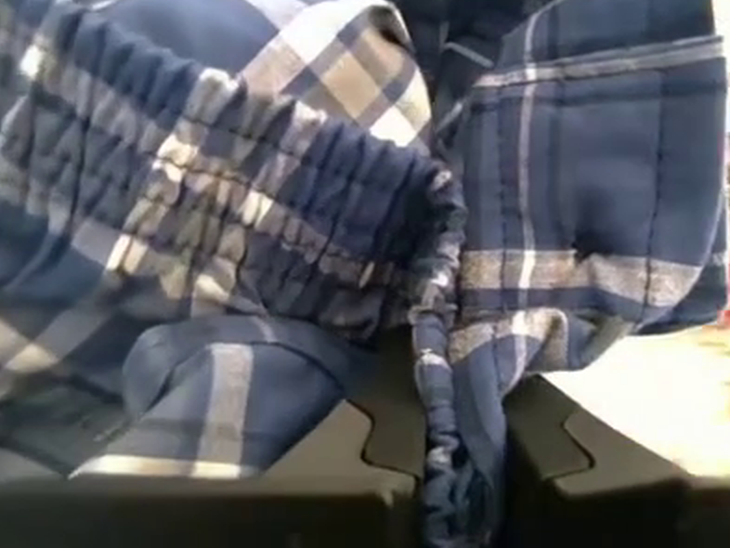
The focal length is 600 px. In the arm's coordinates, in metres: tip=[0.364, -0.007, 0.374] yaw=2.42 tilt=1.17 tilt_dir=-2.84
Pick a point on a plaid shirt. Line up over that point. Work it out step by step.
Plaid shirt: pixel (435, 361)
Going straight down, the gripper lands at: (432, 362)
Gap right in the image ~ -0.023 m
Gap up in the image ~ -0.011 m
Image right, in the arm's axes = (cos(yaw), sin(yaw)) = (cos(2.42), sin(2.42)) = (-0.751, 0.661)
Image up, in the arm's axes = (-sin(yaw), cos(yaw)) = (-0.661, -0.751)
Move = gap right * image right + gap up * image up = -0.023 * (-0.751, 0.661) + (-0.011) * (-0.661, -0.751) = (0.025, -0.007) m
New position = tip + move = (0.364, -0.007) + (0.025, -0.007) = (0.389, -0.014) m
Length of the move = sqrt(0.025**2 + (-0.007)**2) = 0.026 m
Lined up before the move (within 0.02 m)? 0.026 >= 0.02, so no
